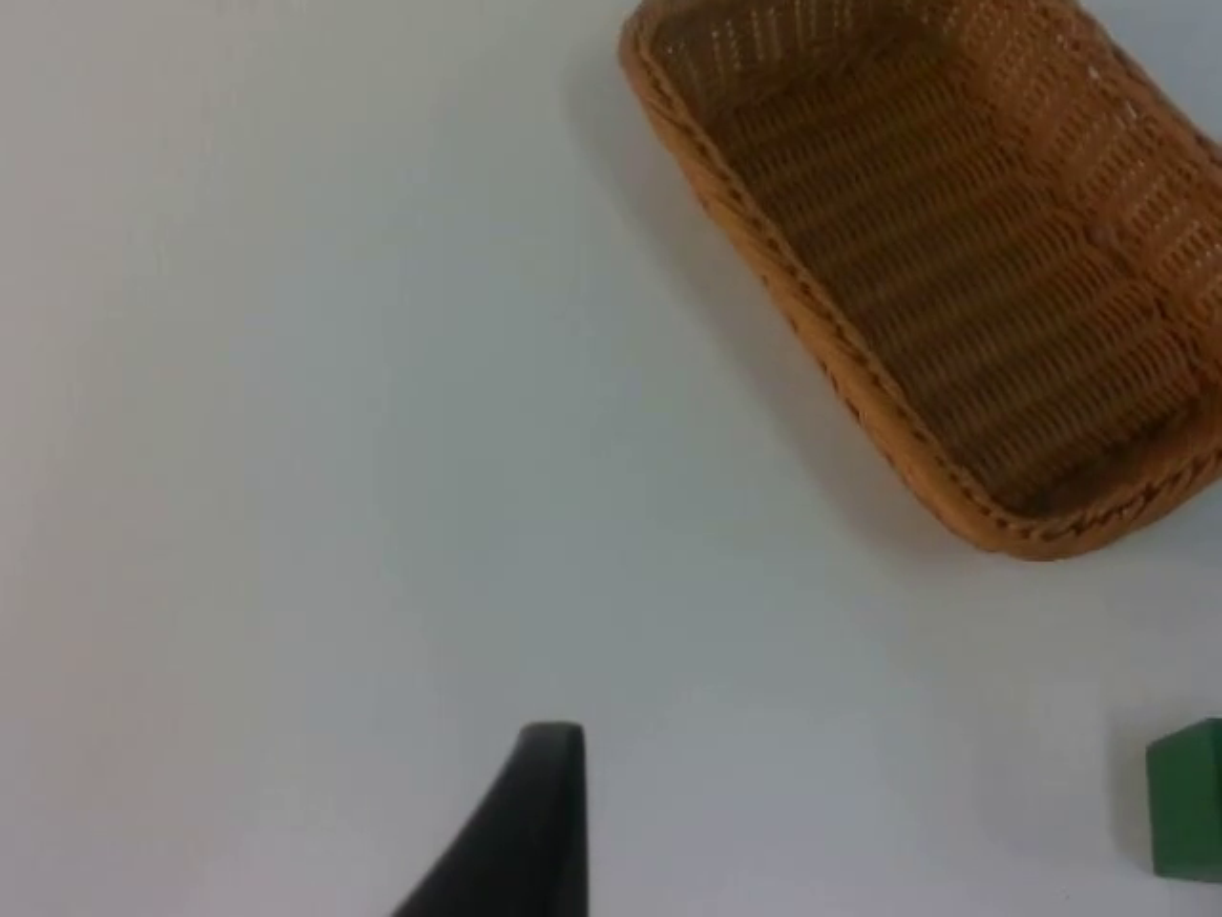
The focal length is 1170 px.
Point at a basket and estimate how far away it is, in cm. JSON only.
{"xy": [965, 195], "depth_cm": 53.3}
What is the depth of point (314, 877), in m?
0.41
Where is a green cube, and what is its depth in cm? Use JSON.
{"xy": [1186, 759], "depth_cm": 41.5}
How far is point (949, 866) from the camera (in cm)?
42.3
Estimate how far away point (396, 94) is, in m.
0.55
